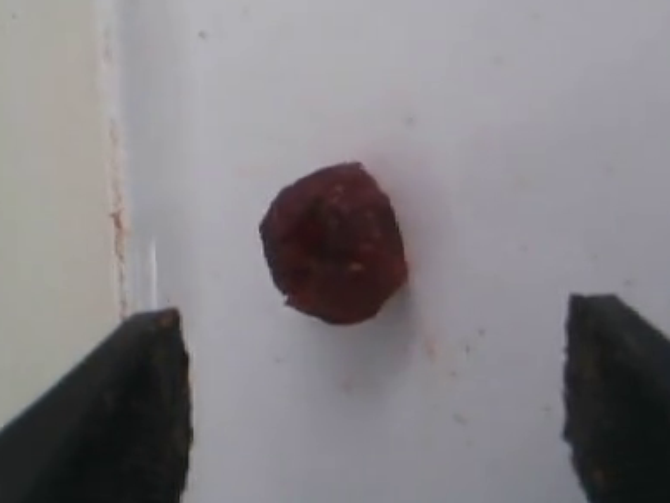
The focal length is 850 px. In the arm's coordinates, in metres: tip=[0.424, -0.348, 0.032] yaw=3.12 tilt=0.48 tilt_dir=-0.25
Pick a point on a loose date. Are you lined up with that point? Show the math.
Loose date: pixel (334, 242)
Going straight down, the gripper lands at: (483, 250)
Error right in the picture: about -0.023 m
Error up in the picture: about 0.004 m
Picture right, in the arm's axes = (cos(yaw), sin(yaw)) = (cos(3.12), sin(3.12)) = (-1.000, 0.022)
Picture up, in the arm's axes = (-sin(yaw), cos(yaw)) = (-0.022, -1.000)
Move = error right * picture right + error up * picture up = -0.023 * (-1.000, 0.022) + 0.004 * (-0.022, -1.000) = (0.023, -0.005) m
Goal = tip + move = (0.424, -0.348) + (0.023, -0.005) = (0.447, -0.353) m
Distance to move = sqrt(0.023^2 + (-0.005)^2) = 0.024 m
Lined up (within 0.02 m)? 0.024 >= 0.02, so no
